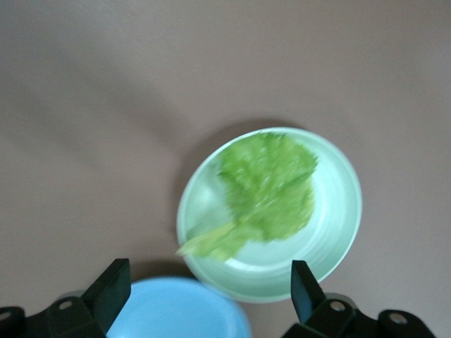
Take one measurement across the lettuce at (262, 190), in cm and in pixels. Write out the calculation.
Actual size ≈ 13.8 cm
Edges: (236, 253), (286, 135)
Size in pixels = √((286 − 236)² + (253 − 135)²) = 128 px
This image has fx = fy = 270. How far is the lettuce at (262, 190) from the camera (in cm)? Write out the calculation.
Depth = focal length × actual size / size in pixels = 270 × 13.8 / 128 = 29.1 cm
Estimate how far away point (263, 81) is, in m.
0.28
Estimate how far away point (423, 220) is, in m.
0.34
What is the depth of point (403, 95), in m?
0.30
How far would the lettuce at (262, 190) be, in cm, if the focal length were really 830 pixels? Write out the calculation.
Depth = focal length × actual size / size in pixels = 830 × 13.8 / 128 = 89.5 cm
